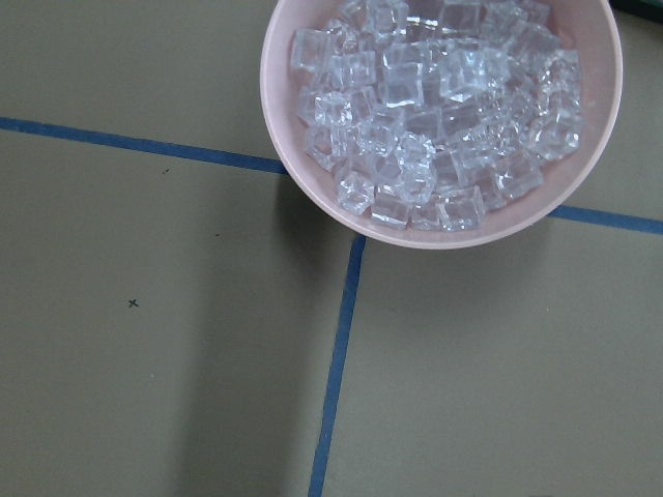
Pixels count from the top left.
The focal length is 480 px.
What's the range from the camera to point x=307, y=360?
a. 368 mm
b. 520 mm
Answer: a
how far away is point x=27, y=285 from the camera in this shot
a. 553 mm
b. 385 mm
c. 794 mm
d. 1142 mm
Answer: b
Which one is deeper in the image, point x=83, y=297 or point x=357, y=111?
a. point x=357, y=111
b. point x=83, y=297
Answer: b
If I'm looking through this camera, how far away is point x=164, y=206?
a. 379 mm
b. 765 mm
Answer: a
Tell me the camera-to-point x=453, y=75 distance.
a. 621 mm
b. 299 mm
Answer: b
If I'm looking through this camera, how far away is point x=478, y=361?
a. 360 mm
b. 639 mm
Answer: a
